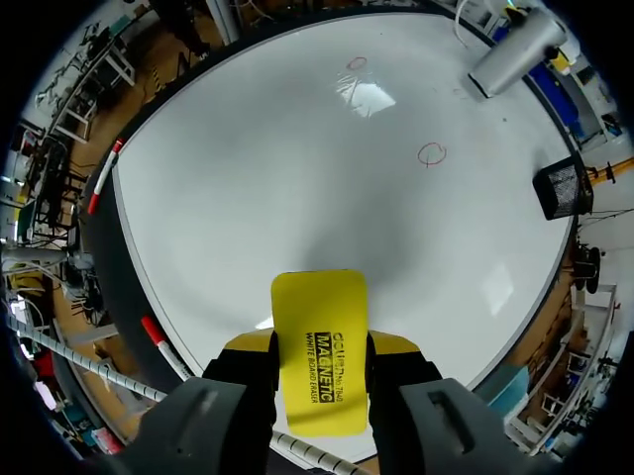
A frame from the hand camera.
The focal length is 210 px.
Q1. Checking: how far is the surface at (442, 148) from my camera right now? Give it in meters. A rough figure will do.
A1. 0.19 meters

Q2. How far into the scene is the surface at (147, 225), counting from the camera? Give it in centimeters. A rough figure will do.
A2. 19 centimeters

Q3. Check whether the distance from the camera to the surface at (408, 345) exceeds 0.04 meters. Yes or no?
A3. yes

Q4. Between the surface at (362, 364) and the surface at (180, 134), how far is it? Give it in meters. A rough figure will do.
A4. 0.30 meters

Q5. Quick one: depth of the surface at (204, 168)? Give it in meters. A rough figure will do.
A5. 0.19 meters

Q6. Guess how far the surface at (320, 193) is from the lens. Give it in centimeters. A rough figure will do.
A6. 19 centimeters

